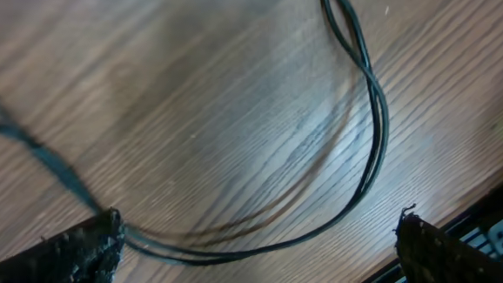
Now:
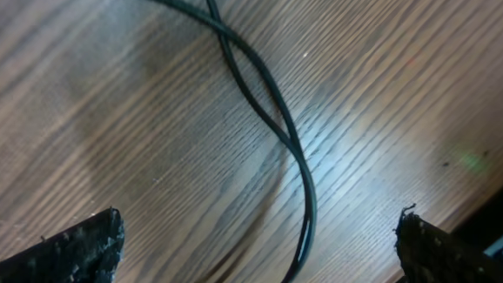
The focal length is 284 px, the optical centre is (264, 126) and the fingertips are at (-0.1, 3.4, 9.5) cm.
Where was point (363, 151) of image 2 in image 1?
[420, 106]
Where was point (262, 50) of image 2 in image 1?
[352, 1]
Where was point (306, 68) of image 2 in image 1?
[385, 22]
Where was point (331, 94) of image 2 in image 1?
[402, 49]
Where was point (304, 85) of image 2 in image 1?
[381, 38]
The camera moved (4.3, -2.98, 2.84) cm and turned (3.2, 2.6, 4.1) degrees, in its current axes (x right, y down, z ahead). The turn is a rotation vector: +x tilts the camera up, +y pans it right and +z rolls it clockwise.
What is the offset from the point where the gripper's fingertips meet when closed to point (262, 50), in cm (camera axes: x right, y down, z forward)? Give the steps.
Same point in image 1: (352, 1)
Lens distortion: small
With the camera's turn undone = (352, 1) rotated by (-3.2, -2.6, -4.1) degrees = (328, 16)
Shift in x = 328 − 262 = 66 px
Pixels from centre = 328 − 264 = 64 px
Depth = (focal length × move right − pixels from centre × move ahead) ÷ shift = (284 × 4.3 − 64 × 2.84) ÷ 66 = (1221.2 − 181.76) ÷ 66 = 1039.44 ÷ 66 = 15.7 cm
Right of the camera = (x − centre x) × depth ÷ focal length = (262 − 264) × 15.7 ÷ 284 = -0.1 cm
Down from the camera = (y − centre y) × depth ÷ focal length = (50 − 126) × 15.7 ÷ 284 = -4.2 cm
From the fingertips = (right, down, depth) − fingertips = (-0.1, -4.2, 15.7) − (-0.1, 3.4, 9.5) = (0.0, -7.6, 6.2) cm
Between the fingers? no
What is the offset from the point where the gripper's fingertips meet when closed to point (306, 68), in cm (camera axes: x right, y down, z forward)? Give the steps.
Same point in image 1: (385, 22)
Lens distortion: small
With the camera's turn undone = (385, 22) rotated by (-3.2, -2.6, -4.1) degrees = (361, 34)
Shift in x = 361 − 306 = 55 px
Pixels from centre = 361 − 264 = 97 px
Depth = (focal length × move right − pixels from centre × move ahead) ÷ shift = (284 × 4.3 − 97 × 2.84) ÷ 55 = (1221.2 − 275.48) ÷ 55 = 945.72 ÷ 55 = 17.2 cm
Right of the camera = (x − centre x) × depth ÷ focal length = (306 − 264) × 17.2 ÷ 284 = 2.5 cm
Down from the camera = (y − centre y) × depth ÷ focal length = (68 − 126) × 17.2 ÷ 284 = -3.5 cm
From the fingertips = (right, down, depth) − fingertips = (2.5, -3.5, 17.2) − (-0.1, 3.4, 9.5) = (2.6, -6.9, 7.7) cm
Between the fingers? no
